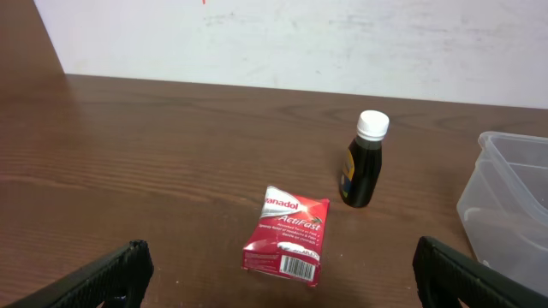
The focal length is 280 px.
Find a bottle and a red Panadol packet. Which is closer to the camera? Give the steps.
Bottle: pixel (362, 163), depth ≈ 29.0 cm
Red Panadol packet: pixel (282, 249), depth ≈ 24.1 cm
Compare the depths: 24.1 < 29.0
Answer: red Panadol packet
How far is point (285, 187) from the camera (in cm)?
35.4
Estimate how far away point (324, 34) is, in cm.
51.3
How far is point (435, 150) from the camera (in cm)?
43.3
